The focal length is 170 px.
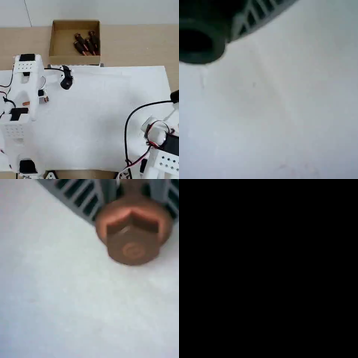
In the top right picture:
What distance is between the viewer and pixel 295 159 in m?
0.216

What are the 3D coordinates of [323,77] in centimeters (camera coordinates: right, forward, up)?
(6.2, 19.6, 1.4)

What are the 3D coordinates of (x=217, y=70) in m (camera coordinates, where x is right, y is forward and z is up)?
(-0.067, 0.217, 0.025)

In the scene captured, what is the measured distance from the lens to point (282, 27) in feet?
0.643

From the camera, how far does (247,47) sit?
206 millimetres

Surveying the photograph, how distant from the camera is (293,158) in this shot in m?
0.216

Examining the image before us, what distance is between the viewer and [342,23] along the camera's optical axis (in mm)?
185

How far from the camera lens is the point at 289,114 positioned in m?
0.209

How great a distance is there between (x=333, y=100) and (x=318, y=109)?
0.065ft

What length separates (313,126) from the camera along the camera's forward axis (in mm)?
206

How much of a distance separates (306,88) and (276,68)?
0.043 meters

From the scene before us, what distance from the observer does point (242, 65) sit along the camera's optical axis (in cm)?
21.0

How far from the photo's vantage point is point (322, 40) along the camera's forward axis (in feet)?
0.625

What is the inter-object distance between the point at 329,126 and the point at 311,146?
33 millimetres

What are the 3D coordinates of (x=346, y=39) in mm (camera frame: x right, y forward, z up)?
(84, 186, 54)

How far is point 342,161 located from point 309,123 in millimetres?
58

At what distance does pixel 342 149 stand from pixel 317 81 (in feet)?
0.273

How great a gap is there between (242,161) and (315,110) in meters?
0.119
